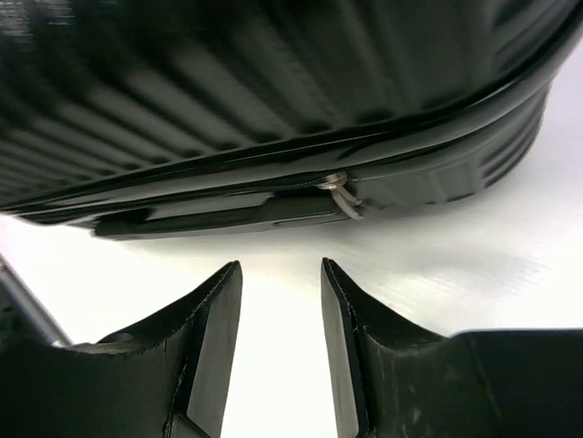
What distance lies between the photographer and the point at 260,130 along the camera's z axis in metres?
0.127

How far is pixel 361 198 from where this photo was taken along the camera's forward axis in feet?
0.615

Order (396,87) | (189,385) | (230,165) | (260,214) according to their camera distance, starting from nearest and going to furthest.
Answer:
(189,385)
(396,87)
(230,165)
(260,214)

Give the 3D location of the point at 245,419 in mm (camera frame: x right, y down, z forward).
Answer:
(-31, 146, 263)

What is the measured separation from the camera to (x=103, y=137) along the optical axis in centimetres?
14.4

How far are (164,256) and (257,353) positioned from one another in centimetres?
14.3

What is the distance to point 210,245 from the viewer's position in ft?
1.075

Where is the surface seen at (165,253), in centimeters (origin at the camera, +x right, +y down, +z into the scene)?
(-12.1, 3.3, 35.5)

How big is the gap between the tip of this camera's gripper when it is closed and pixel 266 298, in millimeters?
141

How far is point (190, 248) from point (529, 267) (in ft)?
0.878

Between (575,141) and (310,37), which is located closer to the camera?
(310,37)

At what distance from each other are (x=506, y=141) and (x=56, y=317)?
473 millimetres

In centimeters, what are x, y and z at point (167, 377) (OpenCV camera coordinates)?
(-2.1, 2.7, 6.2)

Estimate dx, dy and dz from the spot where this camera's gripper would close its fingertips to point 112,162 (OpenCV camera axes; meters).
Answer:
(-0.076, -0.046, 0.018)

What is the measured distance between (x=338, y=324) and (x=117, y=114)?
4.07 inches

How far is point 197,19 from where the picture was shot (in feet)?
0.279

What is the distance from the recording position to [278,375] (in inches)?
10.22

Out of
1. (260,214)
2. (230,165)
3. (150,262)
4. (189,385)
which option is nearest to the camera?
(189,385)

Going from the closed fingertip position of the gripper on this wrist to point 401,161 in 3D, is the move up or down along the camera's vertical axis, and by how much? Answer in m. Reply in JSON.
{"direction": "up", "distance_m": 0.041}

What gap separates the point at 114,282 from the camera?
38.1 cm

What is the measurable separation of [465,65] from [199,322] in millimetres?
90

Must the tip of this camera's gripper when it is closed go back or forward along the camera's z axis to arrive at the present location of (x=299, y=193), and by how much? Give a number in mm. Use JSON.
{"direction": "forward", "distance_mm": 35}

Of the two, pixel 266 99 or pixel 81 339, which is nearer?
pixel 266 99

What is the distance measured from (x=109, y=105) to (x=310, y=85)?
70mm

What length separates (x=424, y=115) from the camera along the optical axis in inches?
4.22

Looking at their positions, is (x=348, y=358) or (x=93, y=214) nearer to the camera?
(x=348, y=358)

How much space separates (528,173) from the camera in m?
0.214
